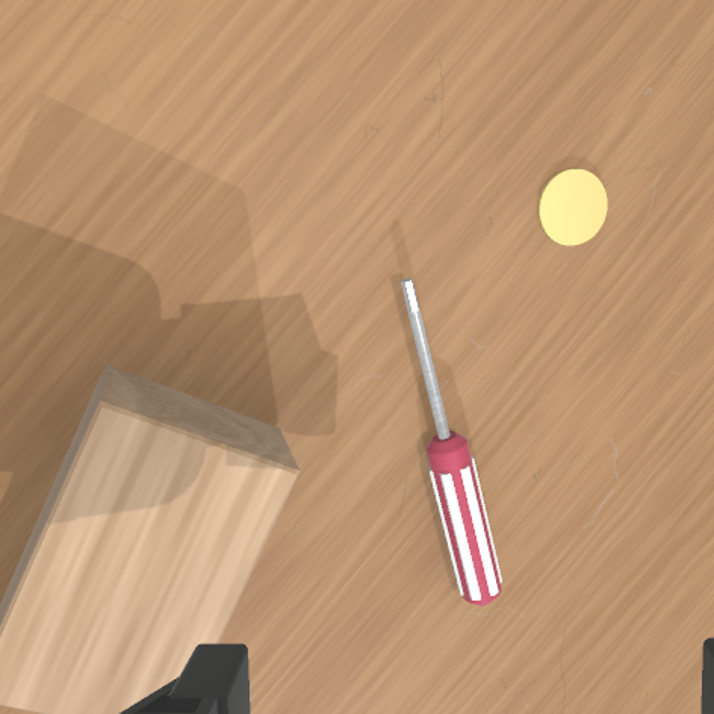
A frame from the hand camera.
closer to the fingers: the screwdriver seen at 456,484 or the block seen at 135,551
Tell me briefly.
Should be the block.
Is the gripper currently to the right of the coin seen at 572,206, so that it must move left?
No
In the camera's picture, would you move the gripper up or down to point at the coin seen at 572,206? Tell me briefly.
Needs to go up.
Follow the gripper's pointing line: does it get within 2 inches of the surface at 282,24?
No
if the hand moves 1.8 inches straight ahead, does it still fall short of the surface at 50,168
Yes
